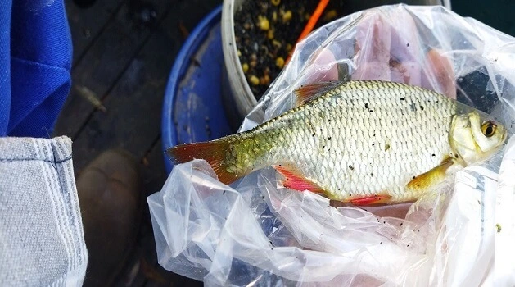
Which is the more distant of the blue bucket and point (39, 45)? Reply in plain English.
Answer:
Looking at the blue bucket and point (39, 45), the one further back is the blue bucket.
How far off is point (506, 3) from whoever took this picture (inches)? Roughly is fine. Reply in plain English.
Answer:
From the lens, point (506, 3) is about 26 in away.
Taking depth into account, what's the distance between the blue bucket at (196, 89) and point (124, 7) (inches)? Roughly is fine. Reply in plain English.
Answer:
Going straight from the blue bucket at (196, 89) to point (124, 7) covers 5 in.
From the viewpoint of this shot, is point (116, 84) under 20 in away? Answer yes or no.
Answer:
No
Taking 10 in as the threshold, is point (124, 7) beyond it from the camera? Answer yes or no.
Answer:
Yes
